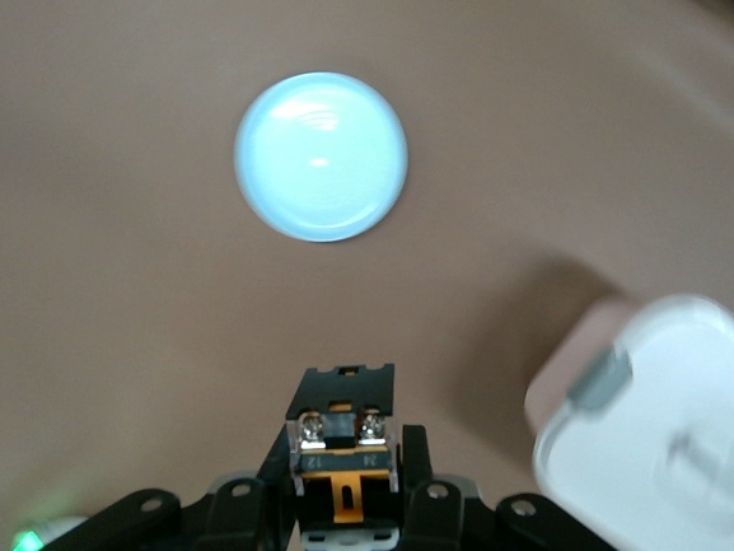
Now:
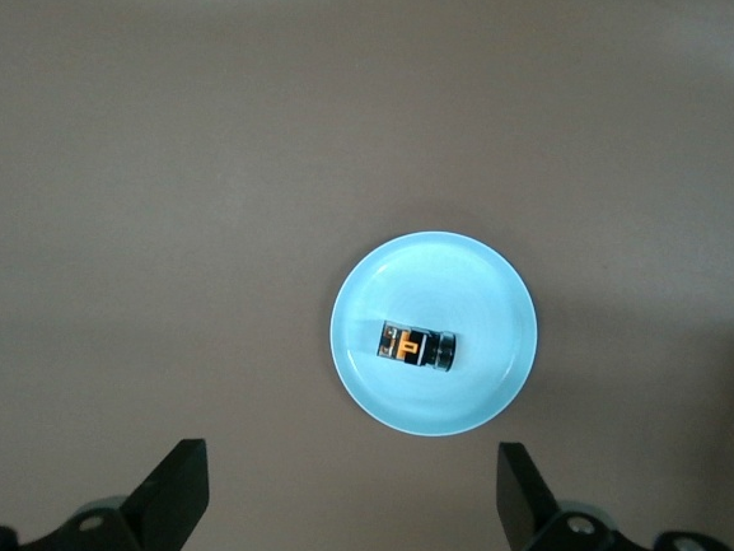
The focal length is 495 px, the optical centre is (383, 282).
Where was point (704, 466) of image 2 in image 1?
[480, 339]
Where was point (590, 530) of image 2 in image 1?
on the gripper
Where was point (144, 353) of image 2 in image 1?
[92, 81]
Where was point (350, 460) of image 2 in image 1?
[226, 232]
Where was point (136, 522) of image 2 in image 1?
on the gripper
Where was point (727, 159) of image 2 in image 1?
[594, 121]
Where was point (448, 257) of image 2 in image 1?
[358, 105]
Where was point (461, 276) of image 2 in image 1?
[362, 124]
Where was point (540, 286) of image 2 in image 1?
[418, 159]
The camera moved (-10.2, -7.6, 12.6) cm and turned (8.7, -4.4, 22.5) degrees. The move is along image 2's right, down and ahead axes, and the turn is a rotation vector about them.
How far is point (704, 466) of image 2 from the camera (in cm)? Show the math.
In image 1: (480, 339)
Lens distortion: small
With the camera's turn undone = (480, 339) rotated by (-8.7, 4.4, -22.5) degrees = (552, 366)
Parallax in x = 552 − 704 = -152 px
Pixels from centre = 552 − 383 = 169 px
Depth = (focal length × move right − pixels from centre × move ahead) / parallax = (495 × (-10.2) − 169 × 12.6) / (-152) = (-5049 − 2129.4) / (-152) = -7178.4 / (-152) = 47.2 cm
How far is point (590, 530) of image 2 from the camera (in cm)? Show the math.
In image 1: it moves with the camera, so can't triangulate
Depth by eye ≈ 10.2 cm
